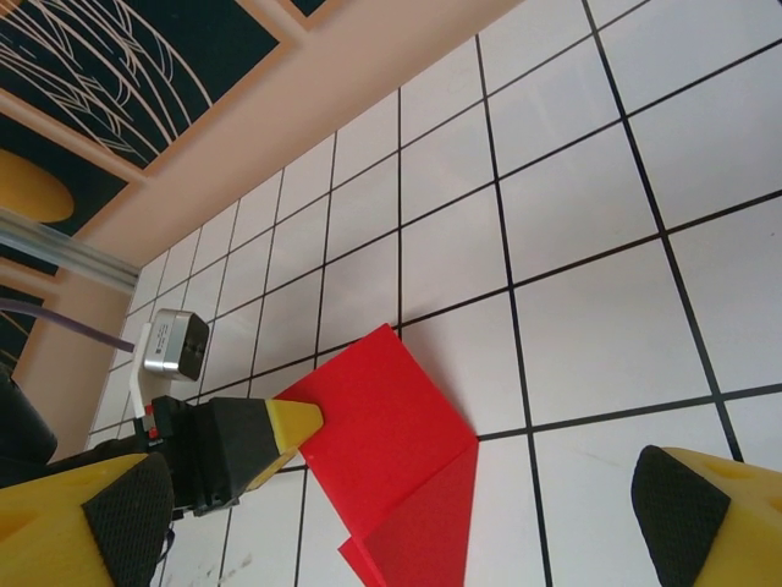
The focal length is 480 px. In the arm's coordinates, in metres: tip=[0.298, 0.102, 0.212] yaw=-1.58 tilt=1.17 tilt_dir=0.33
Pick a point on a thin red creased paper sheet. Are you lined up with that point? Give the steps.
Thin red creased paper sheet: pixel (392, 457)
Where the gripper would land if lowered vertically: (674, 556)
Gap right in the image ≈ -0.138 m
Gap up in the image ≈ 0.064 m
Image right, in the arm's axes = (cos(yaw), sin(yaw)) = (cos(-1.58), sin(-1.58)) = (-0.009, -1.000)
Image up, in the arm's axes = (-sin(yaw), cos(yaw)) = (1.000, -0.009)
Move = gap right * image right + gap up * image up = -0.138 * (-0.009, -1.000) + 0.064 * (1.000, -0.009) = (0.065, 0.137) m
Target = tip + move = (0.298, 0.102) + (0.065, 0.137) = (0.363, 0.239) m
Length of the move = sqrt(0.065^2 + 0.137^2) = 0.152 m
Lined up (within 0.02 m)? 0.152 >= 0.02, so no
